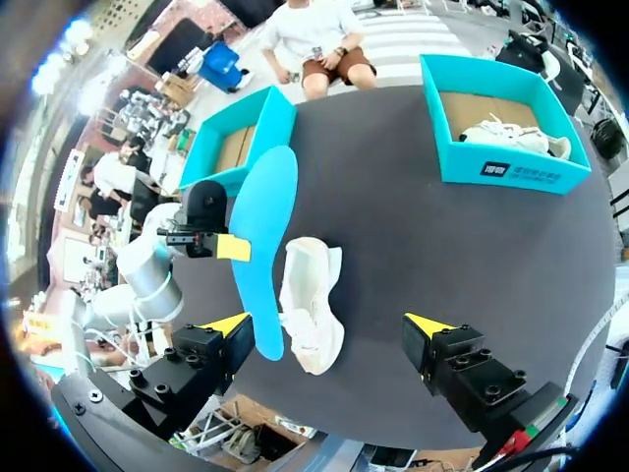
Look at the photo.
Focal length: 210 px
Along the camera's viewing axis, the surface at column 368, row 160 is 18.0 inches out.
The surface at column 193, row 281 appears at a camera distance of 25.7 inches.
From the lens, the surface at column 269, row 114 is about 18.2 inches away.
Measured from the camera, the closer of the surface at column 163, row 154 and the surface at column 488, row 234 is the surface at column 488, row 234.
